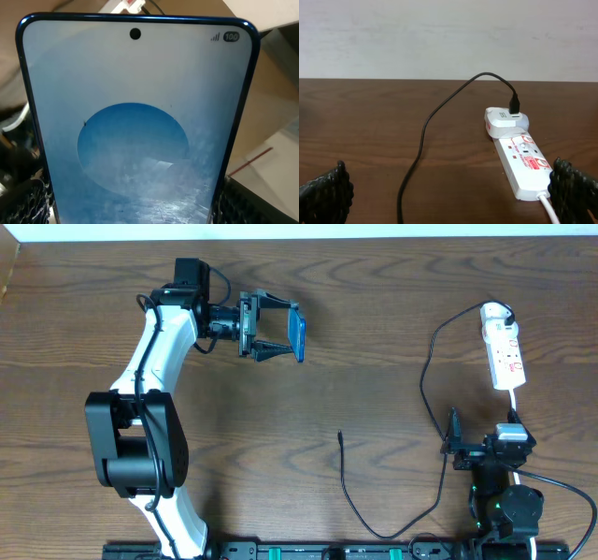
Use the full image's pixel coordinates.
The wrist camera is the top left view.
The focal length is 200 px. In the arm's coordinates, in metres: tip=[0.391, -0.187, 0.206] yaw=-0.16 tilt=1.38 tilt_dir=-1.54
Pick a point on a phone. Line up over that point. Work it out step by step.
Phone: at (134, 124)
Going straight down, the gripper lands at: (133, 183)
Offset right in the picture ≈ 0.023 m
Offset up in the picture ≈ 0.012 m
Picture right, in the arm's axes = (cos(yaw), sin(yaw)) = (cos(-0.16), sin(-0.16)) = (0.987, -0.159)
Picture up, in the arm's axes = (-sin(yaw), cos(yaw)) = (0.159, 0.987)
Move = offset right × picture right + offset up × picture up = 0.023 × (0.987, -0.159) + 0.012 × (0.159, 0.987) = (0.025, 0.008) m
New position = tip + move = (0.391, -0.187) + (0.025, 0.008) = (0.416, -0.179) m
Length of the move = √(0.025² + 0.008²) = 0.026 m
Lined up before the move (within 0.02 m)? 0.026 ≥ 0.02, so no
